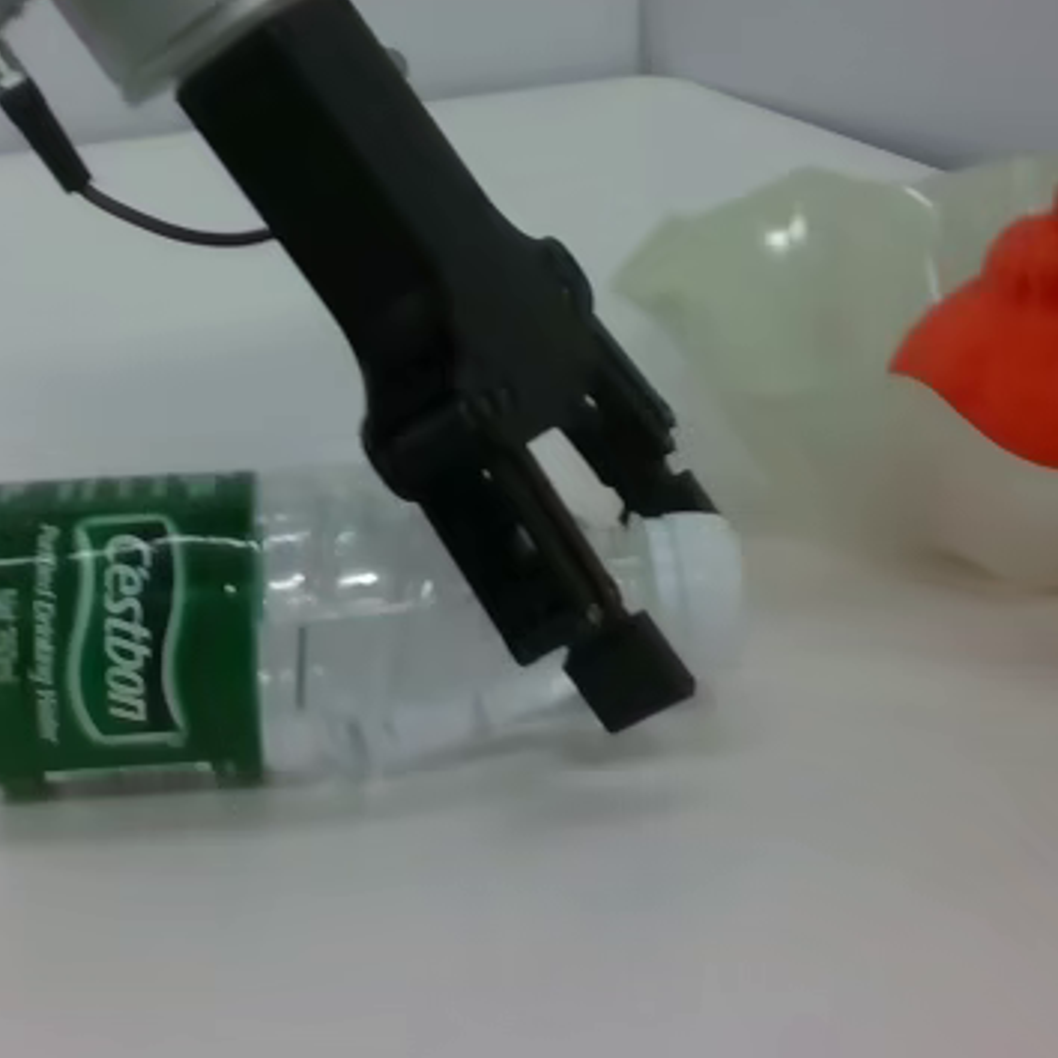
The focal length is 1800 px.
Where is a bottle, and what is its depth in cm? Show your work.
Position in the image: (201, 626)
Edges: (182, 481), (202, 776)
Span in pixels = sqrt((202 - 182)^2 + (776 - 481)^2) = 296 px
Actual span: about 5.6 cm
Distance from the camera = focal length * actual span / span in pixels = 1800 * 5.6 / 296 = 34.1 cm
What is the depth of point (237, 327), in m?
0.62
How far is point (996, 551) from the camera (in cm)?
41.1
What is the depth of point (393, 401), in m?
0.31
